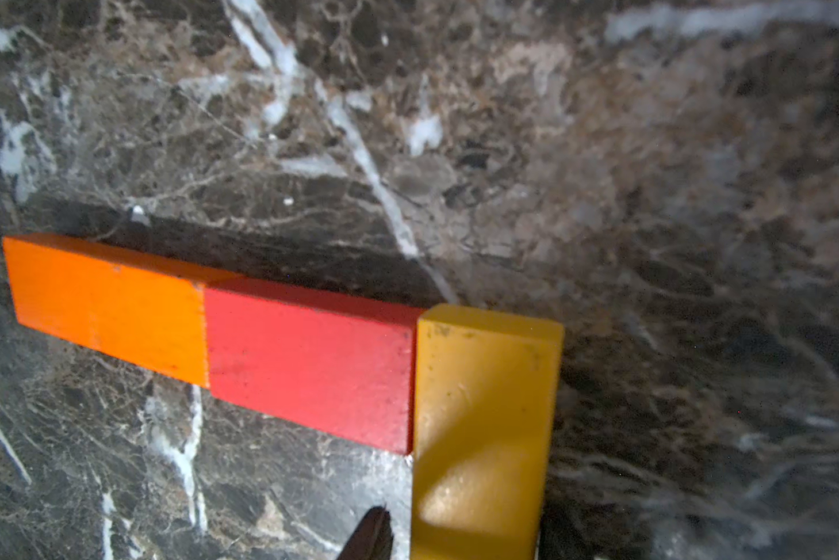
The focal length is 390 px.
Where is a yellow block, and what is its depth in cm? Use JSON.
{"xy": [486, 356], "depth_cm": 7.6}
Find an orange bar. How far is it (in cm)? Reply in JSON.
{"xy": [110, 298], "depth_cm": 11.4}
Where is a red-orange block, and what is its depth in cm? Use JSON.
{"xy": [310, 354], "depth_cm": 9.2}
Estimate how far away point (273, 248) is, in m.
0.108
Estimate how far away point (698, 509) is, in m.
0.084
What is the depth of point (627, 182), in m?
0.076
